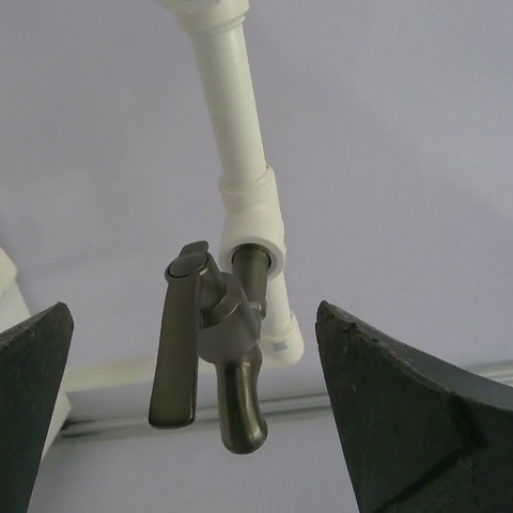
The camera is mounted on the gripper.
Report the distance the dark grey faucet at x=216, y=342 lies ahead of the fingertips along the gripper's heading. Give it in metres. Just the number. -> 0.006
